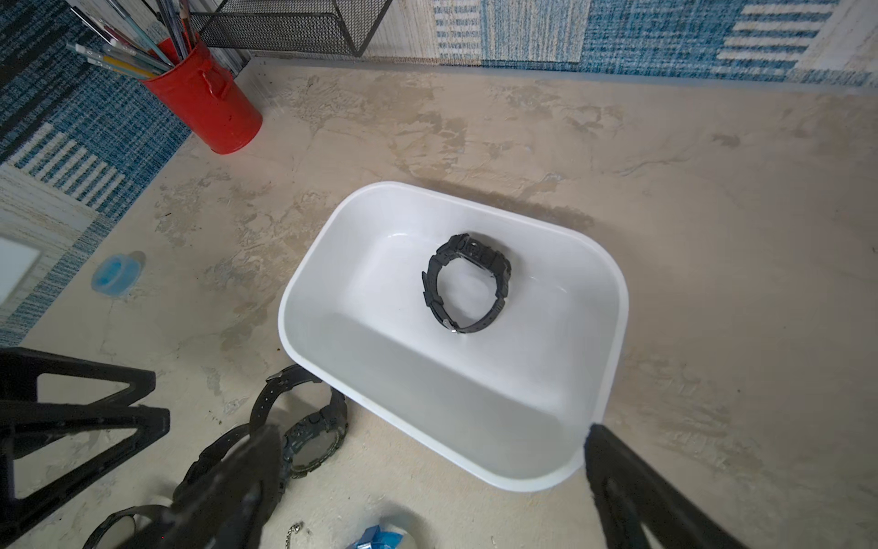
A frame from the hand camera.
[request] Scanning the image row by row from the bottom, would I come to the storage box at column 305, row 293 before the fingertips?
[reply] no
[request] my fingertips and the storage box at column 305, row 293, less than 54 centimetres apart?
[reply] yes
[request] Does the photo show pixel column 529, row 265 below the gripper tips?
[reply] no
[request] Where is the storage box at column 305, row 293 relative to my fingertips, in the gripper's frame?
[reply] left 11.8 centimetres; down 5.2 centimetres; forward 17.7 centimetres
